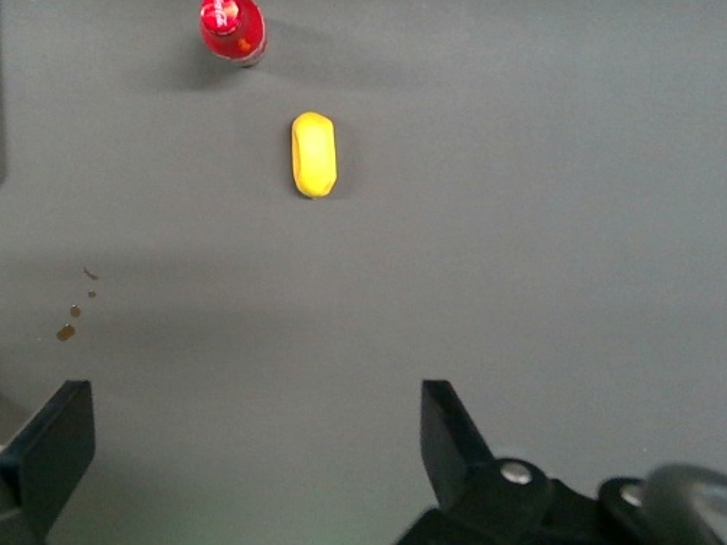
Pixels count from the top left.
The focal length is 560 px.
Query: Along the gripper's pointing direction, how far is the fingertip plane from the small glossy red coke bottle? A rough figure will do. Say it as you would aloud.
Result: Nine inches.
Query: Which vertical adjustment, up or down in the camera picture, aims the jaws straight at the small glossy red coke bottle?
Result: Up.
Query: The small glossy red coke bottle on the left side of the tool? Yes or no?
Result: Yes.
